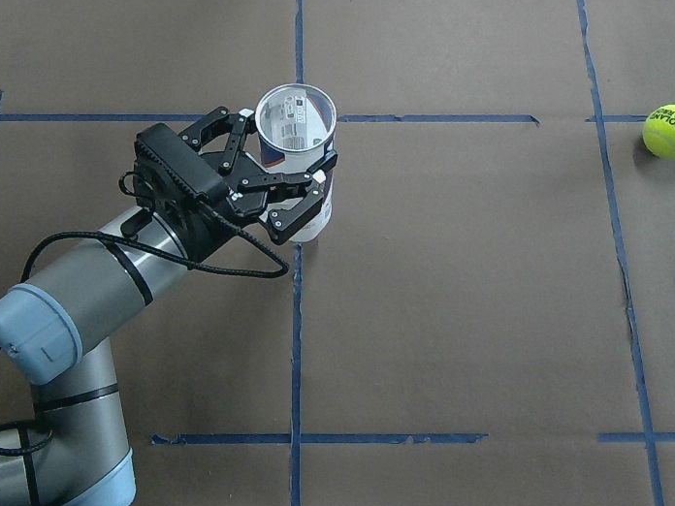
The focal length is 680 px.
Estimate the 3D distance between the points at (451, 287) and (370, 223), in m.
0.125
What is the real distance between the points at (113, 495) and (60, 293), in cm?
20.5
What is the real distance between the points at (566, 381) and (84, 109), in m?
0.691
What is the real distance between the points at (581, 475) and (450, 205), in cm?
33.8
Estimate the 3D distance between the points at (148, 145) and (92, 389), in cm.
23.5
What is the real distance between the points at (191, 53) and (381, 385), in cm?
50.4
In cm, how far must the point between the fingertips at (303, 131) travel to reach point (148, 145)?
18.5
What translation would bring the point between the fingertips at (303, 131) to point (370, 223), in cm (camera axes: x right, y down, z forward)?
8.2, 9.7, 18.1
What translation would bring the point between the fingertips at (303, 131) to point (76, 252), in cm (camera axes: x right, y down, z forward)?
-17.9, 10.9, -12.7
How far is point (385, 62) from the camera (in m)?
0.929
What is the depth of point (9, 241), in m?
0.829
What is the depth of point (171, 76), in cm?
92.2
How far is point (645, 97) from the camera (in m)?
0.907
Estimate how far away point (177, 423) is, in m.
0.760
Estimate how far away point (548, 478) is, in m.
0.742
